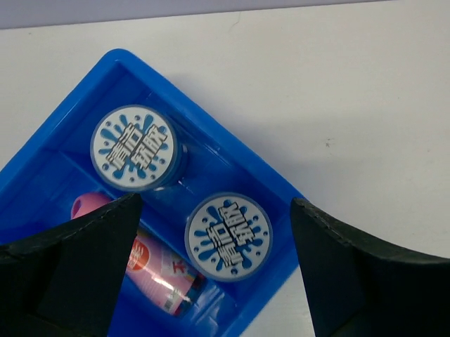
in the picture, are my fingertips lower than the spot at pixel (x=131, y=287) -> No.
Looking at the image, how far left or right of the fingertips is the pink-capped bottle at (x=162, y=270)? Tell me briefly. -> Roughly 4.4 centimeters to the left for the pink-capped bottle at (x=162, y=270).
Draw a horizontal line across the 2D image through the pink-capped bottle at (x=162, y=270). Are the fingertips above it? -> Yes.
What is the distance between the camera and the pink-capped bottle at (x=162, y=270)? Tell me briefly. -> Roughly 22.1 centimeters from the viewpoint.
